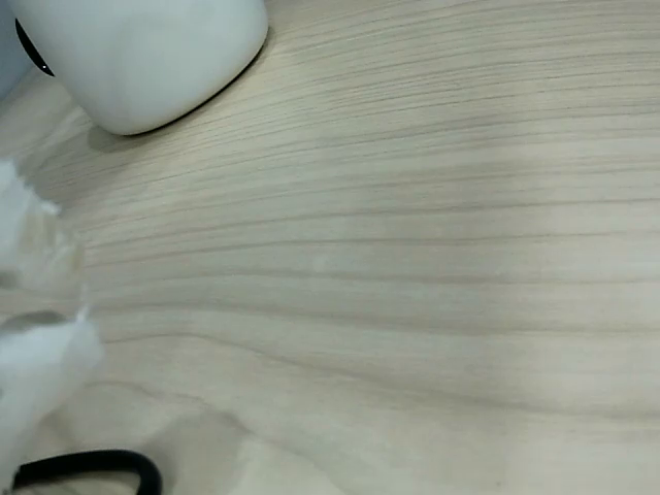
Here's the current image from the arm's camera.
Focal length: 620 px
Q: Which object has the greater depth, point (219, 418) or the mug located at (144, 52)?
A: The mug located at (144, 52)
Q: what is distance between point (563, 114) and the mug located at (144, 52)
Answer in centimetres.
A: 10.7 centimetres
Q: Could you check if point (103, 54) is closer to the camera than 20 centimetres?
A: Yes
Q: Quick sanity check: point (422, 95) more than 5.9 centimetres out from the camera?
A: Yes
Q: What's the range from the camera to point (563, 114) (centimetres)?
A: 10.4 centimetres
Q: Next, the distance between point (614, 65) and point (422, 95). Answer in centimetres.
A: 4.3 centimetres
